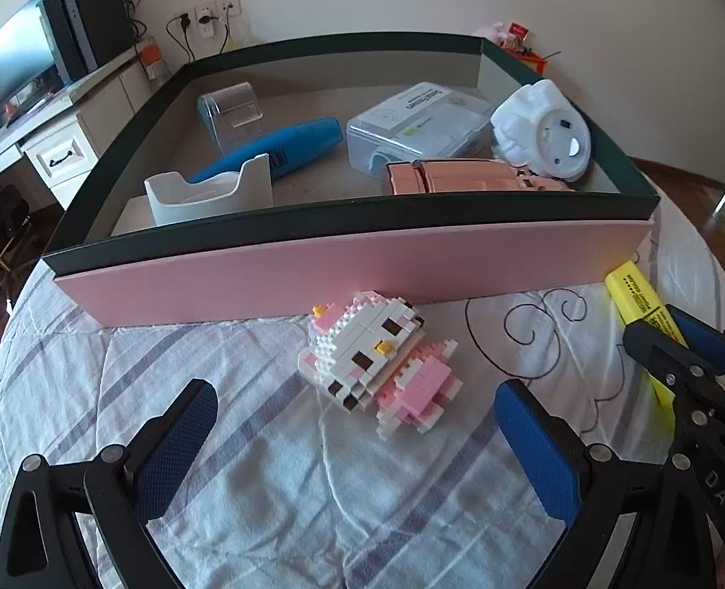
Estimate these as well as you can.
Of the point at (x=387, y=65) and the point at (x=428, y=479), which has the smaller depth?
the point at (x=428, y=479)
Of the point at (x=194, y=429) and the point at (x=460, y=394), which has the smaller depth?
the point at (x=194, y=429)
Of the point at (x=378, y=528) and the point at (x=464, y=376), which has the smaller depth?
the point at (x=378, y=528)
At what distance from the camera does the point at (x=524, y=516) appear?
approx. 0.093 metres
